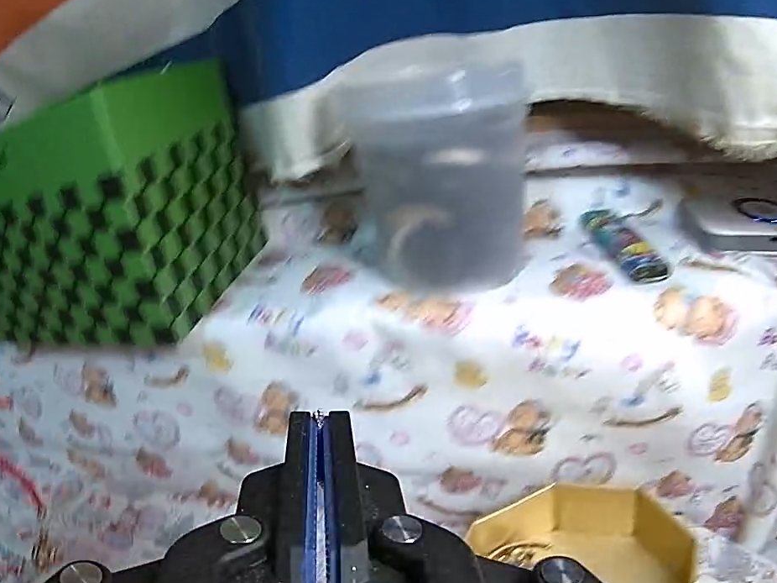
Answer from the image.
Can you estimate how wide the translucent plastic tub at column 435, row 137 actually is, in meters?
I'd say 0.075 meters.

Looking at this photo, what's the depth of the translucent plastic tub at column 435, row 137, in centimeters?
Roughly 20.8 centimeters.

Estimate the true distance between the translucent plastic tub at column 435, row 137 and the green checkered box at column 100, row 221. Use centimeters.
Straight line: 15.8 centimeters.

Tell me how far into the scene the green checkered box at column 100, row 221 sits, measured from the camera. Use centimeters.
The green checkered box at column 100, row 221 sits about 22.8 centimeters away.

